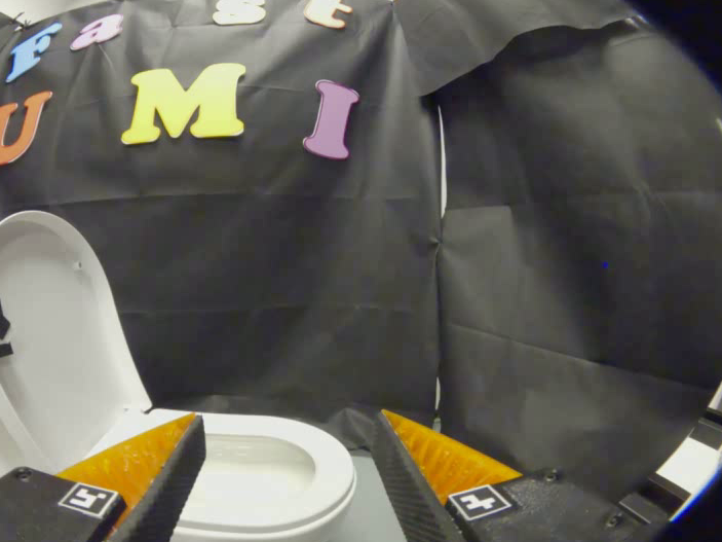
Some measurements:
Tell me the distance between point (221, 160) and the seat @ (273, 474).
939 millimetres

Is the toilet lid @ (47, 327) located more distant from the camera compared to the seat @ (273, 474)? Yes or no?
no

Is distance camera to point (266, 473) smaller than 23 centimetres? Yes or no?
no

